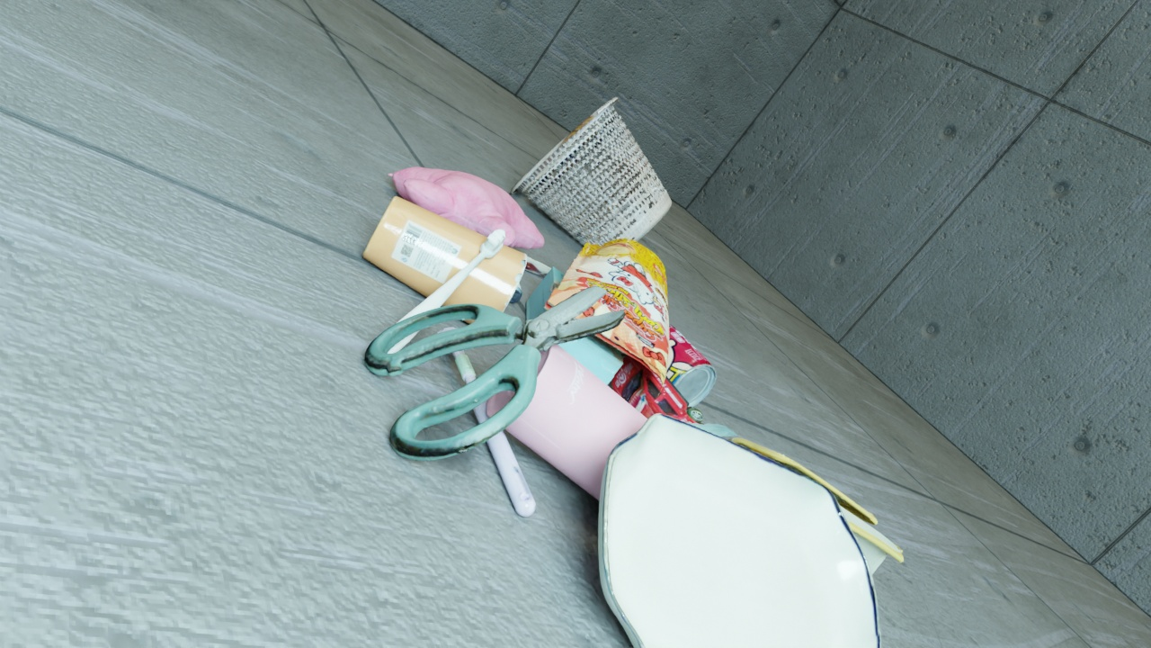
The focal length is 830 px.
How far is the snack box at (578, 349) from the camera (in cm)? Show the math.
Edge pixels: (534, 288), (623, 363)
Real span across the view ~ 11.3 cm
Span in the image = sqrt((623 - 534)**2 + (363 - 288)**2) = 116 px
Distance = focal length * real span / span in the image = 830 * 11.3 / 116 = 80.9 cm
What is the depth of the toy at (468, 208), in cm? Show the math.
Edge pixels: (392, 173), (544, 241)
Real span across the view ~ 18.3 cm
Span in the image = sqrt((544 - 392)**2 + (241 - 173)**2) = 167 px
Distance = focal length * real span / span in the image = 830 * 18.3 / 167 = 91.0 cm
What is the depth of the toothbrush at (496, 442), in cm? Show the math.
Edge pixels: (457, 352), (528, 516)
Real span across the view ~ 12.2 cm
Span in the image = sqrt((528 - 457)**2 + (516 - 352)**2) = 179 px
Distance = focal length * real span / span in the image = 830 * 12.2 / 179 = 56.6 cm
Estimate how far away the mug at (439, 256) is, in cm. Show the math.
Edge pixels: (375, 227), (517, 291)
Real span across the view ~ 13.2 cm
Span in the image = sqrt((517 - 375)**2 + (291 - 227)**2) = 156 px
Distance = focal length * real span / span in the image = 830 * 13.2 / 156 = 70.2 cm
